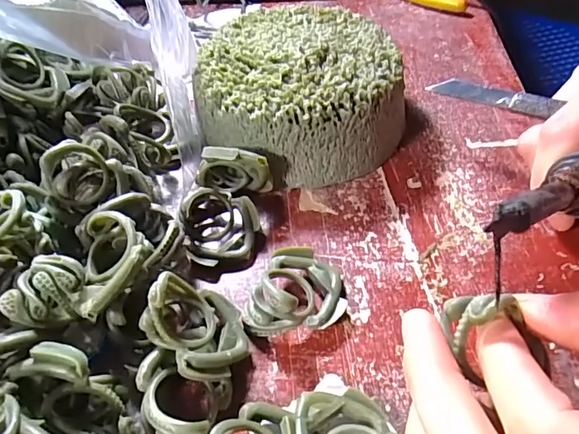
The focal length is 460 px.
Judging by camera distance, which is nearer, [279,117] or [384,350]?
[384,350]

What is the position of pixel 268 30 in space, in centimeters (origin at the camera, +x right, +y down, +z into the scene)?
(-1.1, -9.7, 23.2)

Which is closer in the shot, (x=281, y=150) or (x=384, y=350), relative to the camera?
(x=384, y=350)

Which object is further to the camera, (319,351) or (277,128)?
(277,128)

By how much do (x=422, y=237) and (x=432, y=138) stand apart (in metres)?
0.067

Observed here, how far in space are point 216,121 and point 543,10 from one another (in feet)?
6.357

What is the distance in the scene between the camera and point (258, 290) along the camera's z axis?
6.49 inches

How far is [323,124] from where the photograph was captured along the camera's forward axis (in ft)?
0.643

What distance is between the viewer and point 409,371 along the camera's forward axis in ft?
0.401

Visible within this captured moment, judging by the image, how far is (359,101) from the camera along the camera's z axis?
0.198 metres

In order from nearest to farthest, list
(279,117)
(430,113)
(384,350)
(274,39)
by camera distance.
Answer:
(384,350) < (279,117) < (274,39) < (430,113)

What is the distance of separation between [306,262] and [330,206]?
0.039 m

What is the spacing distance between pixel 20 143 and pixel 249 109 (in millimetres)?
114

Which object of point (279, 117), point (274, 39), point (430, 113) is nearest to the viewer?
point (279, 117)

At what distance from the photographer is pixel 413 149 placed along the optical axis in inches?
9.17

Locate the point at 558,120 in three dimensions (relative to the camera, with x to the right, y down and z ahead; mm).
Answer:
(102, -37, 171)

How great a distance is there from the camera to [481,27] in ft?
1.007

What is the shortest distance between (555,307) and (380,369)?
63 mm

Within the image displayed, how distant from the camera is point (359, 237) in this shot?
20.0 centimetres

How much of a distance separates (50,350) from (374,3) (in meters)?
0.315

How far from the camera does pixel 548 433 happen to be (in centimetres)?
9.4

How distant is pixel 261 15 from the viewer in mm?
240

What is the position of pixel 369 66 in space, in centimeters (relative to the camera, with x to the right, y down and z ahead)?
(3.7, -7.1, 20.9)
